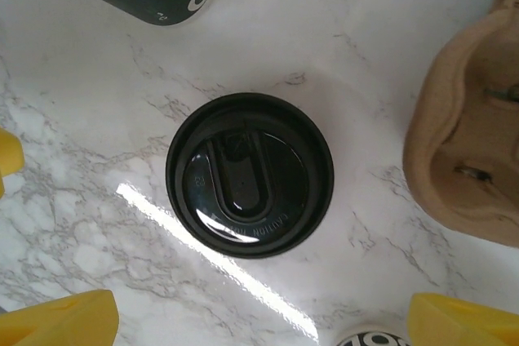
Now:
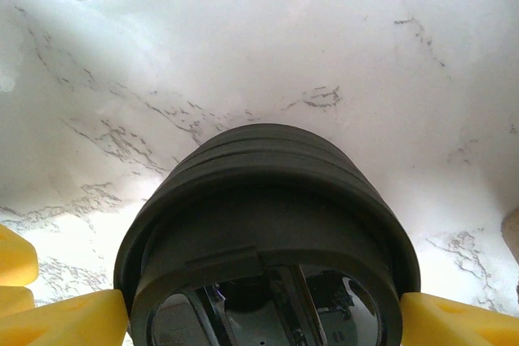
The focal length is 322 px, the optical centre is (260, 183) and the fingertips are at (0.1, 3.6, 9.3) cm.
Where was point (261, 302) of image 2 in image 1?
[243, 157]
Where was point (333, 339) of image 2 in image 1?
[280, 184]
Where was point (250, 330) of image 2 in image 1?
[236, 174]
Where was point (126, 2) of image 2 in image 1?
[190, 27]
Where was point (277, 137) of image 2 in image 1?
[265, 94]
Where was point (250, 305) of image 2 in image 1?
[238, 158]
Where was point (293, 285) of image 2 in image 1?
[259, 141]
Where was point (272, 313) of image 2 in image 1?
[249, 164]
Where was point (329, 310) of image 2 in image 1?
[278, 164]
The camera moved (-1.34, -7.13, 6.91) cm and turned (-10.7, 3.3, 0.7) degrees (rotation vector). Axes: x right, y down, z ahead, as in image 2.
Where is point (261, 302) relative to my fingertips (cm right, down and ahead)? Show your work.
Same point in image 1: (243, 157)
Lens distortion: small
Without the rotation = (243, 157) rotated by (10.7, -3.3, -0.7) degrees = (223, 95)
Disparity in y = 95 - 302 = -207 px
Pixels from centre = 95 - 183 = -88 px
Depth = (focal length * move down - pixels from centre * move ahead) / disparity = (322 * (-7.13) - (-88) * 6.91) / (-207) = (-2295.86 - (-608.08)) / (-207) = -1687.78 / (-207) = 8.2 cm
Right of the camera = (x - centre x) * depth / focal length = (261 - 260) * 8.2 / 322 = 0.0 cm
Down from the camera = (y - centre y) * depth / focal length = (302 - 183) * 8.2 / 322 = 3.0 cm
Offset = (right, down, depth) - fingertips = (0.0, 3.0, 8.2) - (0.1, 3.6, 9.3) = (-0.1, -0.6, -1.1) cm
If I closed now, would that point be between the fingertips? yes
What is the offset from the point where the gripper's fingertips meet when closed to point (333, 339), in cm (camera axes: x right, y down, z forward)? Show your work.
Same point in image 1: (280, 184)
Lens distortion: small
Without the rotation = (280, 184) rotated by (10.7, -3.3, -0.7) degrees = (261, 123)
Disparity in y = 123 - 339 = -216 px
Pixels from centre = 123 - 183 = -60 px
Depth = (focal length * move down - pixels from centre * move ahead) / disparity = (322 * (-7.13) - (-60) * 6.91) / (-216) = (-2295.86 - (-414.6)) / (-216) = -1881.26 / (-216) = 8.7 cm
Right of the camera = (x - centre x) * depth / focal length = (333 - 260) * 8.7 / 322 = 2.0 cm
Down from the camera = (y - centre y) * depth / focal length = (339 - 183) * 8.7 / 322 = 4.2 cm
Offset = (right, down, depth) - fingertips = (2.0, 4.2, 8.7) - (0.1, 3.6, 9.3) = (1.9, 0.6, -0.6) cm
If I closed now, would that point be between the fingertips? yes
